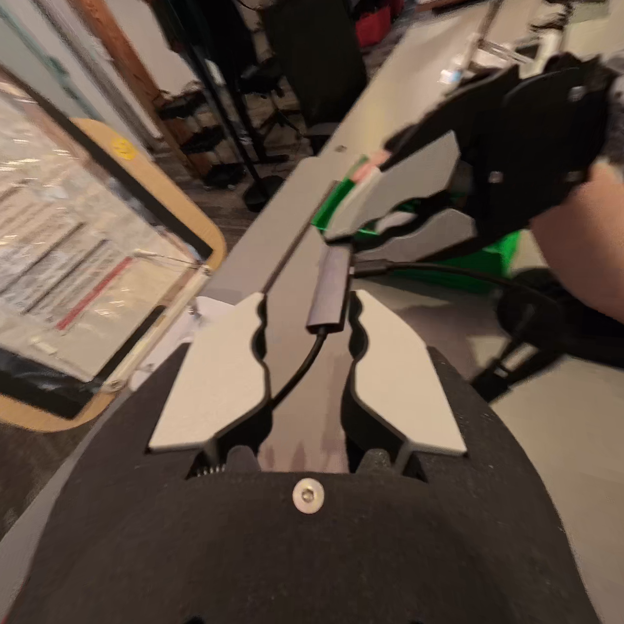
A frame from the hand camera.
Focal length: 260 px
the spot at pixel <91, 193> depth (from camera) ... 32 centimetres.
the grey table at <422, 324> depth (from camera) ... 40 centimetres.
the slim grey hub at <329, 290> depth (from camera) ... 16 centimetres.
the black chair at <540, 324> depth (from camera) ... 33 centimetres.
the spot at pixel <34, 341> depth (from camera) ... 29 centimetres.
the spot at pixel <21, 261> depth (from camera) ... 28 centimetres.
